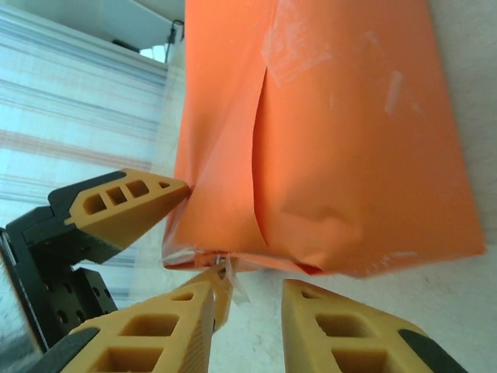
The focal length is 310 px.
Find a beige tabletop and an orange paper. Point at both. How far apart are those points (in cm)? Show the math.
Beige tabletop: at (466, 327), depth ≈ 10.7 cm
Orange paper: at (357, 155), depth ≈ 8.3 cm
Difference across the image ≈ 7.5 cm
Depth difference = 10.7 - 8.3 = 2.4 cm
Total distance = √(difference across the image² + depth difference²) = √(7.5² + 2.4²) = 7.9 cm
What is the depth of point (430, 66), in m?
0.120
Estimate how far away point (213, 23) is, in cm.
16.1
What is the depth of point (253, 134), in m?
0.096
